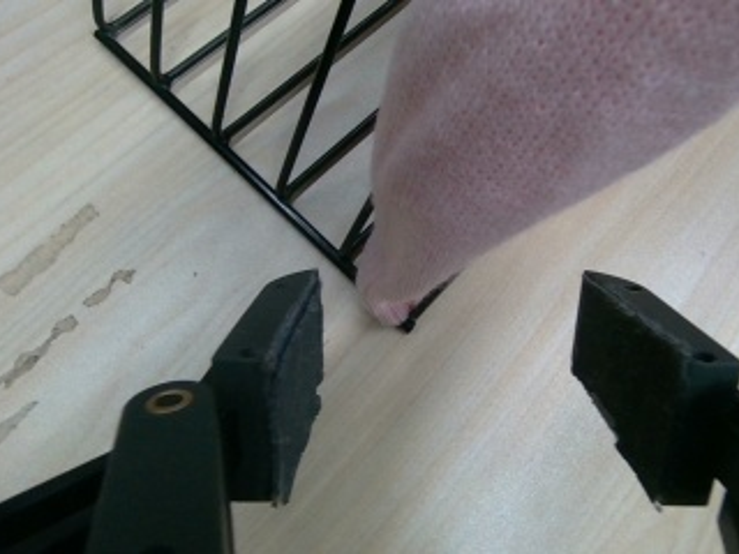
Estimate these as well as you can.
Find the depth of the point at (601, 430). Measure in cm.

17.1 cm.

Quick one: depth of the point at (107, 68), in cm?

It's about 19.7 cm away.

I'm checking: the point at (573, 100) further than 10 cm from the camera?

no

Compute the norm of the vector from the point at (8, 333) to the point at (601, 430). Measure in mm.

Looks like 202 mm.

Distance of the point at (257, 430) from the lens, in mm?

That's 75 mm.

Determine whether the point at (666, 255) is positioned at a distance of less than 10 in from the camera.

yes

